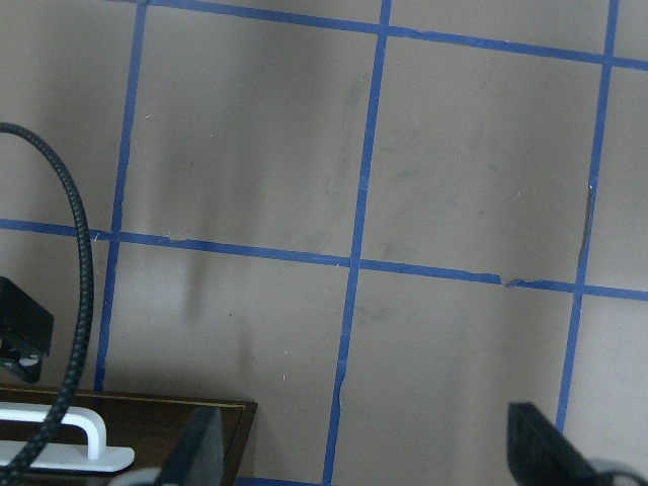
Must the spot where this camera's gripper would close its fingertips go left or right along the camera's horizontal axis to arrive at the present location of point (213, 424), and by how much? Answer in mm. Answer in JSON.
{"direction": "left", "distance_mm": 45}

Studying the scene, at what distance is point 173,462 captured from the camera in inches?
4.46

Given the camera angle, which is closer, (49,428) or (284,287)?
(49,428)

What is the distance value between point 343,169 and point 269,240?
0.105 metres

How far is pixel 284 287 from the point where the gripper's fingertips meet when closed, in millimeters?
326

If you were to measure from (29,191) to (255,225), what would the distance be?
22.8 centimetres

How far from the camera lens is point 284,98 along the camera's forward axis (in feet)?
1.559

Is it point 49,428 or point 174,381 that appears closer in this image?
point 49,428

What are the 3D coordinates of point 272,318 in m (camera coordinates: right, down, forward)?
(-0.054, 0.075, 0.482)

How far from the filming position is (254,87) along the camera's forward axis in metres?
0.474

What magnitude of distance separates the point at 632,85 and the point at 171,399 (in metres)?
0.575

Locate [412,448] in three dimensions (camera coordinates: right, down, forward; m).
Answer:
(0.091, 0.213, 0.493)

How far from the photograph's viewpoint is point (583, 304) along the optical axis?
1.621ft

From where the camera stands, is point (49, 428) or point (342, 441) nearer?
point (49, 428)

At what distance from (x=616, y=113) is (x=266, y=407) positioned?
1.557 feet

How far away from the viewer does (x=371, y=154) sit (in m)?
0.481

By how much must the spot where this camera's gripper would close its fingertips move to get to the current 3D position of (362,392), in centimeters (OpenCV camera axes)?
(2.7, 9.6, 32.8)

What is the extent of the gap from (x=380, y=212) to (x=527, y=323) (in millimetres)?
194

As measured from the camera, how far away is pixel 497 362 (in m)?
0.493

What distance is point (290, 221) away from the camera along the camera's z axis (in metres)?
0.480

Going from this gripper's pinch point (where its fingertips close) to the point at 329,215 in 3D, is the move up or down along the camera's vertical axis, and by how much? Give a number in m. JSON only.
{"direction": "up", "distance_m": 0.088}

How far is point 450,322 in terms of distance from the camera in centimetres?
49.0

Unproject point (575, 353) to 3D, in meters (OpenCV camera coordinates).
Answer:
(0.264, 0.115, 0.495)

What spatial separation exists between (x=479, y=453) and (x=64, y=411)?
0.401 meters

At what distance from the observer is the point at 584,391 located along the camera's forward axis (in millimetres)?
497
